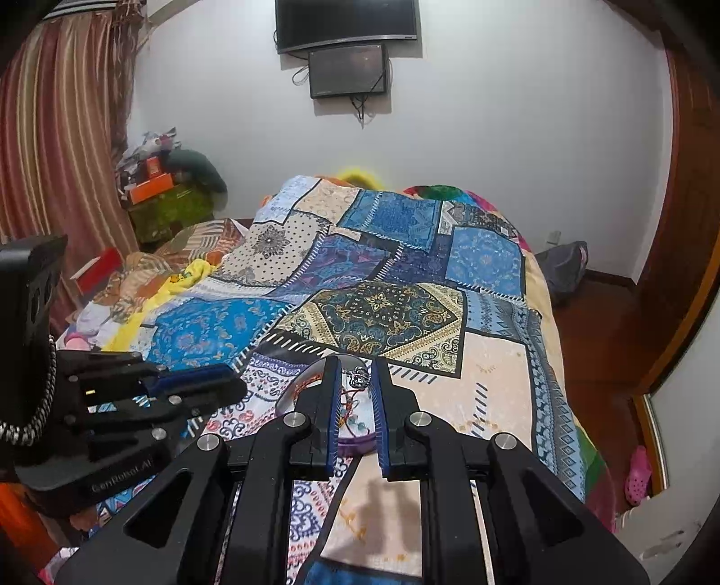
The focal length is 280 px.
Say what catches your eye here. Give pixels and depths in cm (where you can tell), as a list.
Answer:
- screen (345,72): 103.6 cm
- silver ring (358,377)
- curtain (67,142)

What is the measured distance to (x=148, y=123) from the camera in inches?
55.18

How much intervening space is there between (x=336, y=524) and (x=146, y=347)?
1.445 feet

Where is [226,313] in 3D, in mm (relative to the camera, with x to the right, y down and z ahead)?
(-192, 24, 400)

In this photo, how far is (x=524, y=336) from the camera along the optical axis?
13.45 inches

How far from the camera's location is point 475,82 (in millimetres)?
968

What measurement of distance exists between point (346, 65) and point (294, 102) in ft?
1.245

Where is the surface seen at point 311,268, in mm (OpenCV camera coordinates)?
(-87, -67, 623)

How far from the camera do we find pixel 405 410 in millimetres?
85

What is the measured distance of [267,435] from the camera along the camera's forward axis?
0.231ft

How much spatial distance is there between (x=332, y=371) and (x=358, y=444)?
0.138 metres

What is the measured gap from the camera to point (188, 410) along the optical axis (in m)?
0.116

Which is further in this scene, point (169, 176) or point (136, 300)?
point (169, 176)

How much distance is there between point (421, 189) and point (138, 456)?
884 mm

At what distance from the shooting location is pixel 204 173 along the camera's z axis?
4.771ft

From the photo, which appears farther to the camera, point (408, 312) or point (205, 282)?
point (205, 282)

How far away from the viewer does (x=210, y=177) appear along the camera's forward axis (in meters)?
1.500
